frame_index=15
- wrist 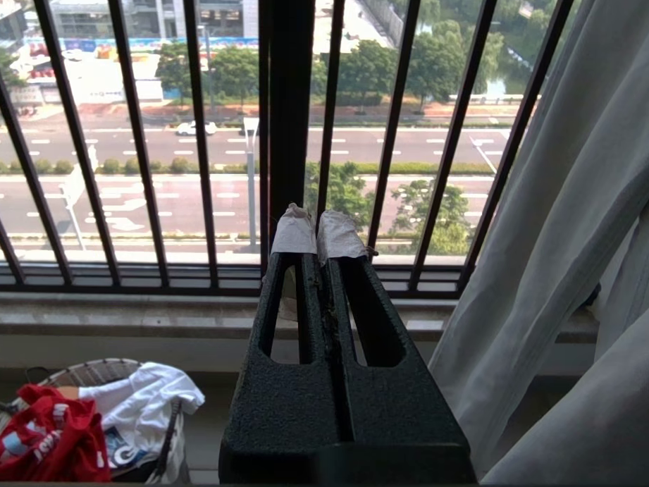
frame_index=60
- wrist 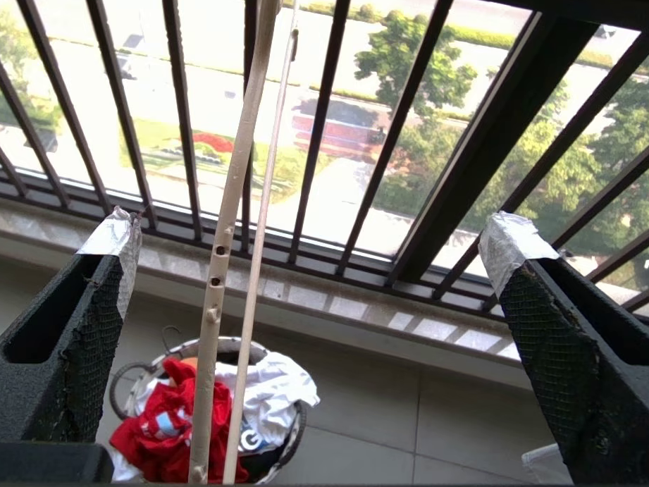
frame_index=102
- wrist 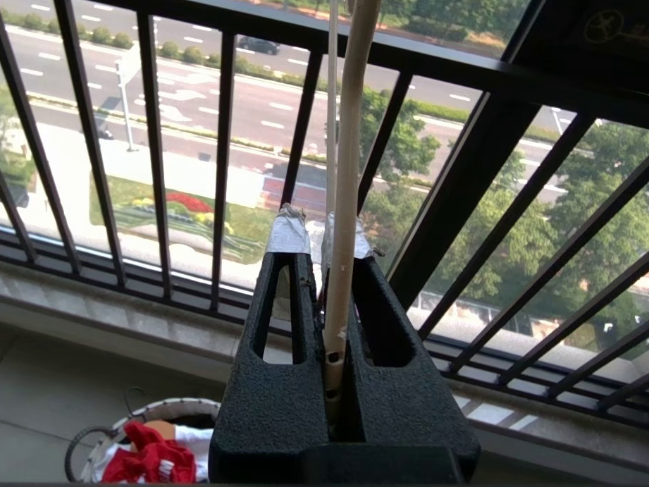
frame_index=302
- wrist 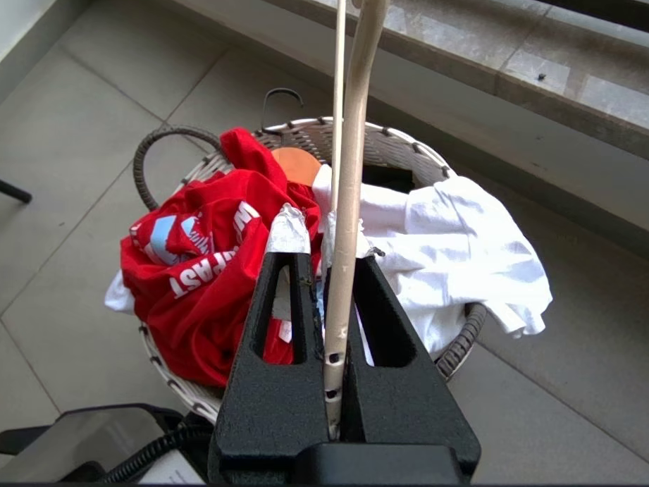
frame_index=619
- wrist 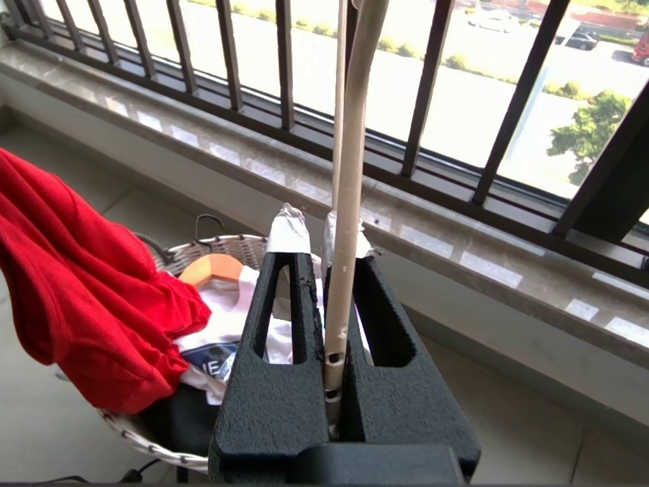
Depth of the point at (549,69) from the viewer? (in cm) 62.4 cm
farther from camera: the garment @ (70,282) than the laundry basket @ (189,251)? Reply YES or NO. NO
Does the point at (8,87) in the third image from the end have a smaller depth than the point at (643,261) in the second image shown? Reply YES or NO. YES
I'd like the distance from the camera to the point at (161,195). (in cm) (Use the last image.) 120.2 cm
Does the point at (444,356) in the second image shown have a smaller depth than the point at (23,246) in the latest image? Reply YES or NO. NO
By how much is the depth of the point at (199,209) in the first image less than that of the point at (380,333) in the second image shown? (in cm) 20.2 cm
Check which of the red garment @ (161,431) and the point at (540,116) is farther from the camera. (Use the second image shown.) the red garment @ (161,431)
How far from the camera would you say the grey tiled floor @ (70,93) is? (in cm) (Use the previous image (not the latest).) 118.2 cm
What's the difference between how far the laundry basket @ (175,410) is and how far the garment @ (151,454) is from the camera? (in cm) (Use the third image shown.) 17.3 cm
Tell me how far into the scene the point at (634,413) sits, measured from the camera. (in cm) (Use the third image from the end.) 121.5 cm
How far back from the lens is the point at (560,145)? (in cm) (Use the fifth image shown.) 70.4 cm
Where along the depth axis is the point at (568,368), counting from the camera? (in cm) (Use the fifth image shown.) 80.7 cm
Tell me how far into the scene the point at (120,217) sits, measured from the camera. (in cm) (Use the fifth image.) 118.1 cm
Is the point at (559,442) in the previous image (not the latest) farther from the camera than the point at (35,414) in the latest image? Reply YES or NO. NO
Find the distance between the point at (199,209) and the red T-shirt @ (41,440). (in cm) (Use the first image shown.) 55.7 cm
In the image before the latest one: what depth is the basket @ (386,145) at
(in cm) 49.7 cm
